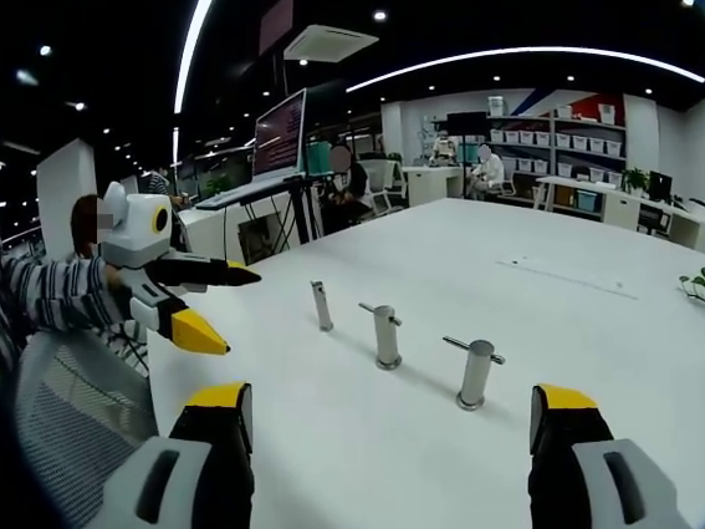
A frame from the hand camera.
Measured from the camera, the spot at column 353, row 432 is 182 millimetres away.
The range from the camera to the spot at column 468, row 276 is 402 millimetres.
The distance between the lens and the spot at column 231, row 367 is 269 millimetres.
The estimated depth of the spot at column 491, row 184 from the camera is 3437 millimetres.
The z-distance from the camera to the spot at column 473, row 178 is 3622 millimetres.
In the comparison between the spot at column 323, row 491 and the spot at column 589, row 278, the closer to the camera is the spot at column 323, row 491.
